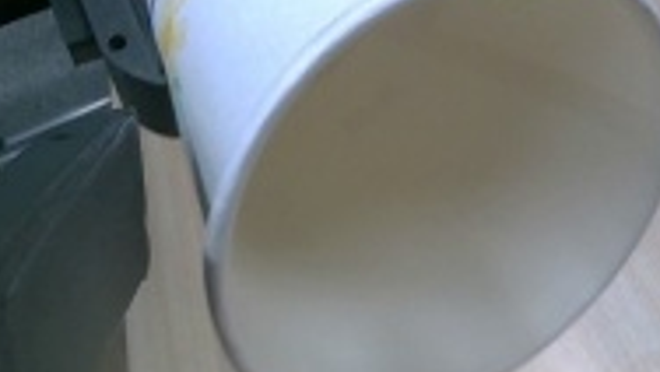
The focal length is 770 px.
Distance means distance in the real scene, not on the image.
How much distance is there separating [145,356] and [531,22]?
0.615 feet

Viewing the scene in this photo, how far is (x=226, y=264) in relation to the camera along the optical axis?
0.082 m

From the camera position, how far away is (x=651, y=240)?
0.220m

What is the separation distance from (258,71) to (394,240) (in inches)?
1.87

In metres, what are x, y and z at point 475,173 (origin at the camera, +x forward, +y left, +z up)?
(0.117, -0.023, 0.002)

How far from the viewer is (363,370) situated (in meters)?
0.110

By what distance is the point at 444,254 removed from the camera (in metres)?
0.120

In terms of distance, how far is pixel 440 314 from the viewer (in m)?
0.118

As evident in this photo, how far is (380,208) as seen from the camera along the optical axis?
117mm

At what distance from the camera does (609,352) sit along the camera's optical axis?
20.5 centimetres

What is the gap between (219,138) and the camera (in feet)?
0.268

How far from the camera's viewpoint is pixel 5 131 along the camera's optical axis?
1422mm

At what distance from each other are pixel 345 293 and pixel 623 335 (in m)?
0.123

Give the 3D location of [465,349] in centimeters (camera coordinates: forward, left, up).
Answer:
(11.7, -2.0, -2.4)

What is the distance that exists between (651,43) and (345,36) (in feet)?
0.136

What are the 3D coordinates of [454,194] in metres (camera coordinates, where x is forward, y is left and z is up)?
(0.119, -0.020, -0.001)
